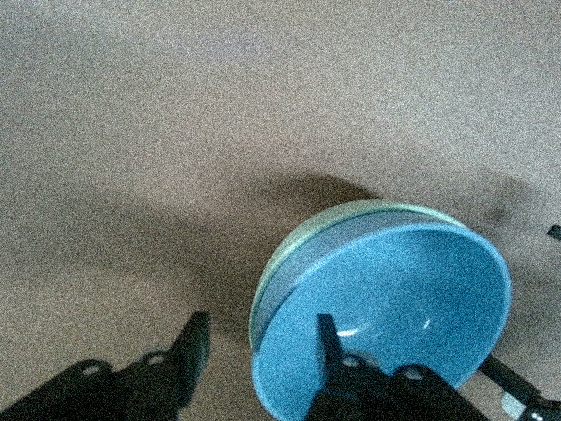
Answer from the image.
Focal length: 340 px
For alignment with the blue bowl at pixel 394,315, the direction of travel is right.
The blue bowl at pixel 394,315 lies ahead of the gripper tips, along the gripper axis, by 0.060 meters.
